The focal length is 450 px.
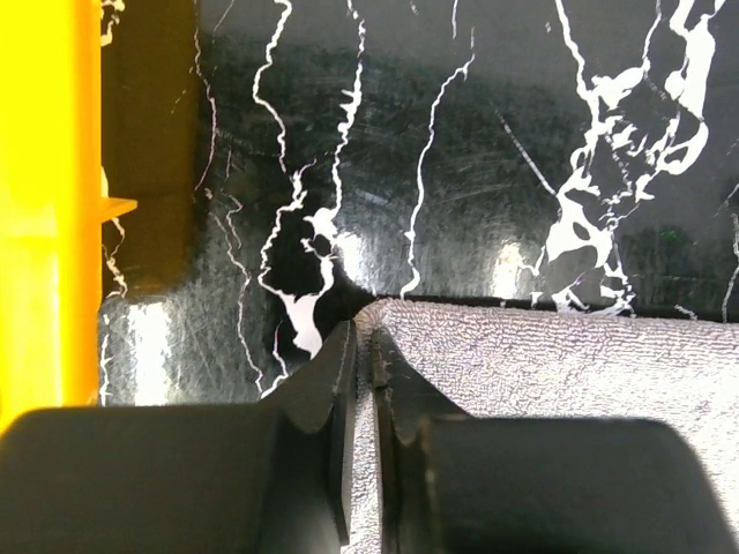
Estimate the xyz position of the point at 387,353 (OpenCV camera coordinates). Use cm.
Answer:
(0.4, 1.9, 12.1)

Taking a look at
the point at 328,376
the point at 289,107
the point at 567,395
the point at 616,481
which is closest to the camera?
the point at 616,481

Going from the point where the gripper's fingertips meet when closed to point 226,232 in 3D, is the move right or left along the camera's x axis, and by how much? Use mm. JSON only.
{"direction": "left", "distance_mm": 42}

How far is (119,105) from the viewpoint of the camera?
0.12 metres

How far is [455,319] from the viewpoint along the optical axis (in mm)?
158

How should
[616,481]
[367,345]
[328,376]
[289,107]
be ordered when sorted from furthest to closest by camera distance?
[367,345]
[289,107]
[328,376]
[616,481]

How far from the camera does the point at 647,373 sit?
0.588 feet

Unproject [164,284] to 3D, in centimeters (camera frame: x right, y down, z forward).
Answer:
(-6.3, 0.1, 13.7)

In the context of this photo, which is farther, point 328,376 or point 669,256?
point 669,256

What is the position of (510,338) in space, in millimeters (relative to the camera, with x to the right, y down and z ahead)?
(51, 21, 164)

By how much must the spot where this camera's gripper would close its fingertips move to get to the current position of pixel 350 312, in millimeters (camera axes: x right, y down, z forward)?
(-5, -9, 3)

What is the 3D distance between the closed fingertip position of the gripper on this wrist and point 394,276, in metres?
0.02

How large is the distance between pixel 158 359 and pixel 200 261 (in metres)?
0.04

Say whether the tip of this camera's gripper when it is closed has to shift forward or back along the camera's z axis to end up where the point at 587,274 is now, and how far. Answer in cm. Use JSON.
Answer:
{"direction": "forward", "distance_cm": 1.9}

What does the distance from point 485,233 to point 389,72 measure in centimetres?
6.1

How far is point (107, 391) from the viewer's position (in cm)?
14.1

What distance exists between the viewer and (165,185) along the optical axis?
13.0 cm

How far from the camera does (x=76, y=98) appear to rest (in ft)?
0.23

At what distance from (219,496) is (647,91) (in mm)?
181

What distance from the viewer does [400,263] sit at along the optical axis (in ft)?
0.50

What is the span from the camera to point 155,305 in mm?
138

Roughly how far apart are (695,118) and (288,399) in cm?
17.5

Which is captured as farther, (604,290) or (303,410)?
(604,290)

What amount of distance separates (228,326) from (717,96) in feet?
0.62

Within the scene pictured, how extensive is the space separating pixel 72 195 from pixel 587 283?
0.536ft

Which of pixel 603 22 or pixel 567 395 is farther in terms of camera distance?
pixel 567 395

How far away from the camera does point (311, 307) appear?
149mm
